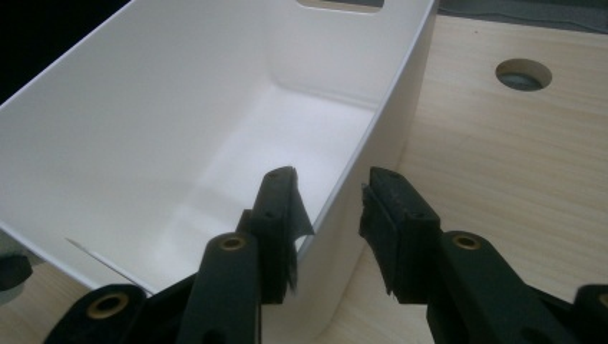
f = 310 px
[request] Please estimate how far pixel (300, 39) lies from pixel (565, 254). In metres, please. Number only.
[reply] 0.272
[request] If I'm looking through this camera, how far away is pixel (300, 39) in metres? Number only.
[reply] 0.295
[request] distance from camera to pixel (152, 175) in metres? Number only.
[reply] 0.255
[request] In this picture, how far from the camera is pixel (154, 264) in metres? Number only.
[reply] 0.245
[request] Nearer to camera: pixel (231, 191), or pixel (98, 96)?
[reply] pixel (98, 96)
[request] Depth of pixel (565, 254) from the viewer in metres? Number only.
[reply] 0.214
